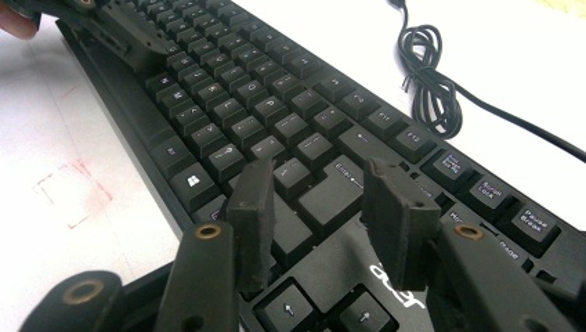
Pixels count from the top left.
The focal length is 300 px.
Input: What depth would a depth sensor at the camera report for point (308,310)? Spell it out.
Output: Eleven centimetres.
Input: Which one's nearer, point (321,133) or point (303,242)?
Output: Point (303,242).
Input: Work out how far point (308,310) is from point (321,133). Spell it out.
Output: Nine centimetres.
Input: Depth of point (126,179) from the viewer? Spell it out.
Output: Seventeen centimetres.
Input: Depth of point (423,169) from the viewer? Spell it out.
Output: Fourteen centimetres.
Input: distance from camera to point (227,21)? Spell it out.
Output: Twenty-three centimetres.
